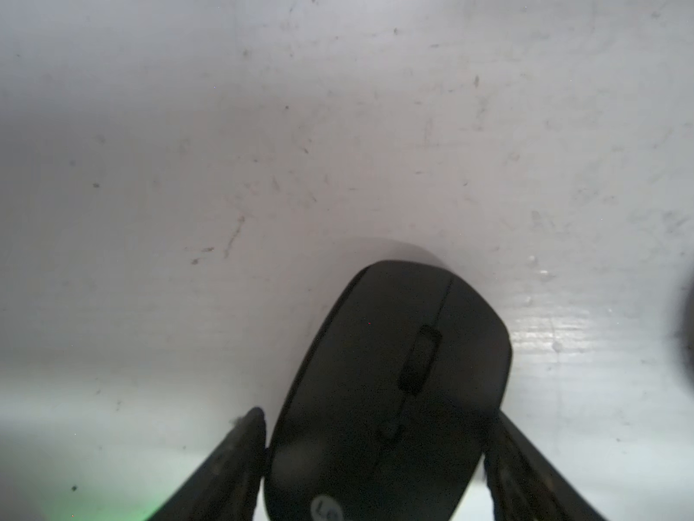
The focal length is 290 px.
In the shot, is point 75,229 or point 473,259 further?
point 75,229

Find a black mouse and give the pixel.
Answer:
[386,356]

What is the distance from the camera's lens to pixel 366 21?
88 millimetres

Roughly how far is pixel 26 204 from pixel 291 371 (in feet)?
0.375

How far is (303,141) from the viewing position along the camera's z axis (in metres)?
0.097

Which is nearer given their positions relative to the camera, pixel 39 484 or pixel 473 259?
pixel 473 259

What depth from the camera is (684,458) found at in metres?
0.091

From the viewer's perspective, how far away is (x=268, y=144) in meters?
0.100

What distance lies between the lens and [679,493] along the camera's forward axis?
0.307ft

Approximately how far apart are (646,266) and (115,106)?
0.183 m

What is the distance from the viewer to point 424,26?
0.281ft

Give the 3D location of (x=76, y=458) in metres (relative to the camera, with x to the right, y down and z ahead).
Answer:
(-0.112, 0.078, 0.134)

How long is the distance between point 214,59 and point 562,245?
126 mm

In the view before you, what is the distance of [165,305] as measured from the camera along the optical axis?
11.6cm

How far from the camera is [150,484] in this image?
13.1cm

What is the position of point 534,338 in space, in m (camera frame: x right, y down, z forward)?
(0.063, 0.025, 0.094)

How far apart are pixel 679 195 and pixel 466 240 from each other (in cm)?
6.4

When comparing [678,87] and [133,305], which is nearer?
[678,87]
